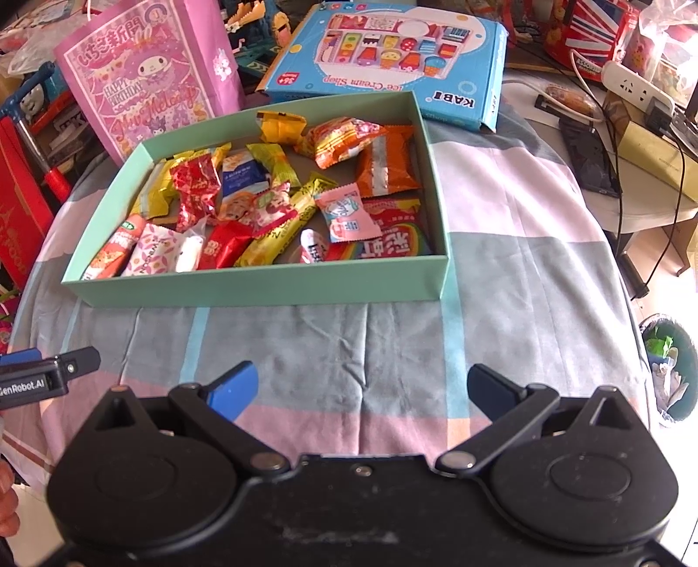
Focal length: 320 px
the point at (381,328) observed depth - 24 cm
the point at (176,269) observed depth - 25 cm
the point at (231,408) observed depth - 10 cm
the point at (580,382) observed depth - 20 cm
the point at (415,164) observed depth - 31 cm
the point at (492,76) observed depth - 34 cm
